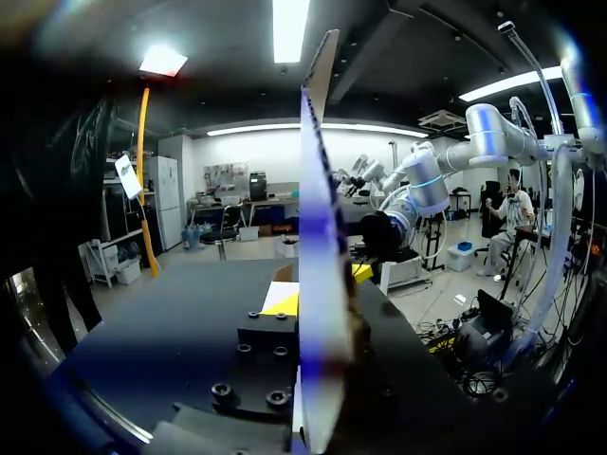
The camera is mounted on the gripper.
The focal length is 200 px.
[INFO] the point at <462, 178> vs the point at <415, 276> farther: point at <462, 178>
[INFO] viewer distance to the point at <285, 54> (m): 1.5
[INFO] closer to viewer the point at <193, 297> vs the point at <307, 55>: point at <193, 297>
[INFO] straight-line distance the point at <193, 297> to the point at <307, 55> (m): 3.6
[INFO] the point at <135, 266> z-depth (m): 2.0
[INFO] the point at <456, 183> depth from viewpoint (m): 5.1
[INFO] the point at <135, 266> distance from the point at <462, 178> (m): 8.5
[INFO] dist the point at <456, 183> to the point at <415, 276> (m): 5.5
